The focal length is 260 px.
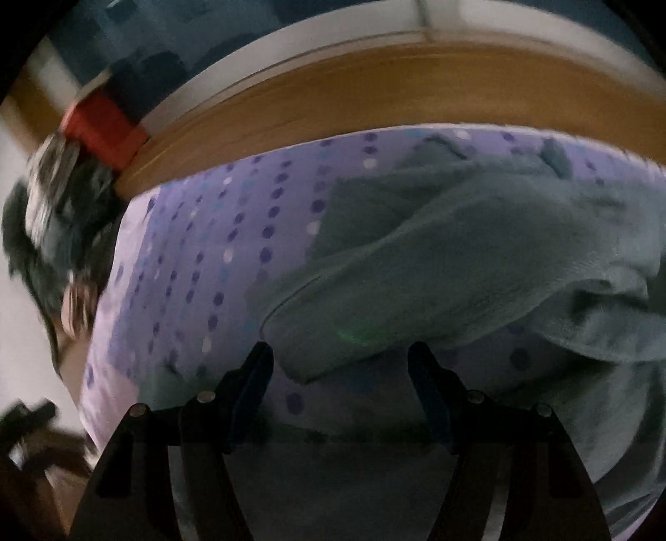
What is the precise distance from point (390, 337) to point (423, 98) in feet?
0.611

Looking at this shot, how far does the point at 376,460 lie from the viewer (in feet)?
0.306

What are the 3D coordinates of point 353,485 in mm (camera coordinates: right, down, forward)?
(8, 97, 91)

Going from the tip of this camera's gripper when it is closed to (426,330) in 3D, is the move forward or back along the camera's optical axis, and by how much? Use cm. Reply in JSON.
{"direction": "back", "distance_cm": 2.6}

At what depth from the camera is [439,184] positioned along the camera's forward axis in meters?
0.127

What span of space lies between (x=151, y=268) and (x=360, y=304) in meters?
0.218

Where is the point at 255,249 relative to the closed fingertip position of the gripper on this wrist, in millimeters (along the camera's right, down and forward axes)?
(-52, -55, 30)

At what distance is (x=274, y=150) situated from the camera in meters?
0.203

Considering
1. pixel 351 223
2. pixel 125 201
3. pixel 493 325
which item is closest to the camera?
pixel 493 325

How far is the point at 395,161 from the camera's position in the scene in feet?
0.483

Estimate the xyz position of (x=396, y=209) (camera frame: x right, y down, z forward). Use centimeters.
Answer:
(3.3, -3.7, 13.1)

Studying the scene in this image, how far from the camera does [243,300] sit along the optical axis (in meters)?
0.146

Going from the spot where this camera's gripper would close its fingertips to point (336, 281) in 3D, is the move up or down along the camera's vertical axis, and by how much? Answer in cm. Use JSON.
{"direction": "up", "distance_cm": 3.5}

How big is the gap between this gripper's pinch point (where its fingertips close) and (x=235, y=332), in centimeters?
6.0

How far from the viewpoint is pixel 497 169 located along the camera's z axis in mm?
118

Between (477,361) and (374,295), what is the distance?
5.6 cm

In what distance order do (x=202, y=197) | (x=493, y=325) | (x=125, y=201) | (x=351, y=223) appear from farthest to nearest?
(x=125, y=201) > (x=202, y=197) > (x=351, y=223) > (x=493, y=325)

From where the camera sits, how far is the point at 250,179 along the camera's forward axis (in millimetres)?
195

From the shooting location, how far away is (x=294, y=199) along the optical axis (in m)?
0.165

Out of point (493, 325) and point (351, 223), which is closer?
point (493, 325)

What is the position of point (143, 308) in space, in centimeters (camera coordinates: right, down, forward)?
(-17.8, 2.8, 18.8)

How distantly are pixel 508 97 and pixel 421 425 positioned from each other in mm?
241

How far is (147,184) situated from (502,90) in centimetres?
43.8

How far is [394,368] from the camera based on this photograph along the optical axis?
108 millimetres

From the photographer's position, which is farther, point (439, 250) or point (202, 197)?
point (202, 197)

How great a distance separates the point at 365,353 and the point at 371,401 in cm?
2.3

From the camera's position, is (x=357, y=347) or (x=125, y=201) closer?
(x=357, y=347)
